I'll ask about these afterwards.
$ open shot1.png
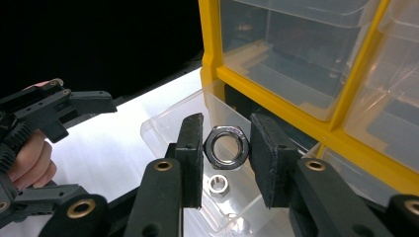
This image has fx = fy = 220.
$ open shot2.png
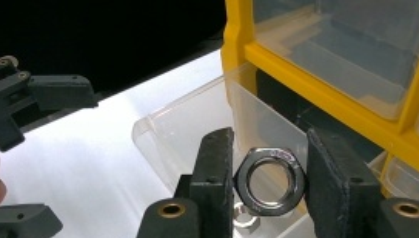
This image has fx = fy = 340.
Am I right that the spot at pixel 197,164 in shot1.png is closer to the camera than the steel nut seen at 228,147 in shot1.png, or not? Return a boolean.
true
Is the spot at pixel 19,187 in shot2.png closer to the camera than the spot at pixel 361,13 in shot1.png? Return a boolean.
false
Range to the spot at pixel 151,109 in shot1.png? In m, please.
0.37 m
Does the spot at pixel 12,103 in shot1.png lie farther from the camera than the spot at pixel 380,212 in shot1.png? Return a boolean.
true
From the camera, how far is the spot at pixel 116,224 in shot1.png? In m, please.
0.06 m
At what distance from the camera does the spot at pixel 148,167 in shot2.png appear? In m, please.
0.32 m
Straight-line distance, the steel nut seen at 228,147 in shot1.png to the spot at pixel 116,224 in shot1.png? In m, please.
0.20 m
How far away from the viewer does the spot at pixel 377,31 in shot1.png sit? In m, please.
0.10 m
